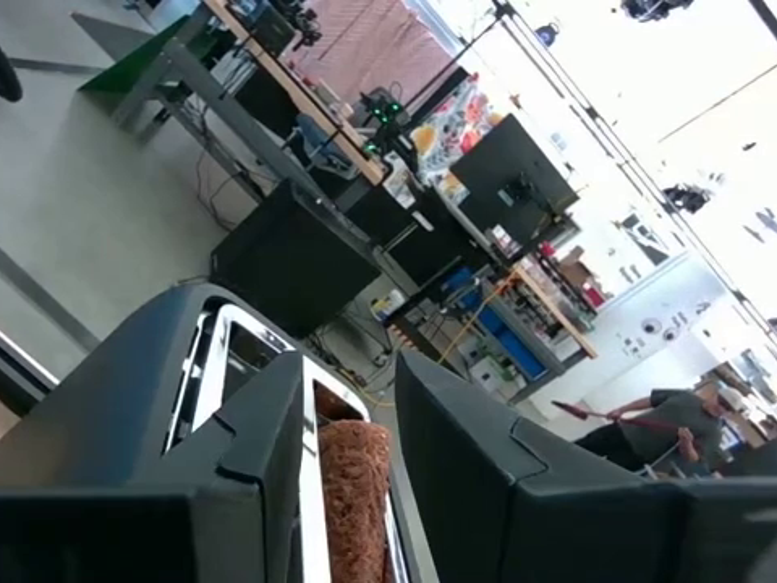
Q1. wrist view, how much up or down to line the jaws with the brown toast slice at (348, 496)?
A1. down: 8.4 cm

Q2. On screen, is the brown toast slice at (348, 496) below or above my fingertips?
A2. below

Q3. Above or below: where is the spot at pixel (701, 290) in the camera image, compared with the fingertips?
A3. above

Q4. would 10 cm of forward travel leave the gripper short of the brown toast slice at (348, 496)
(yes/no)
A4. no

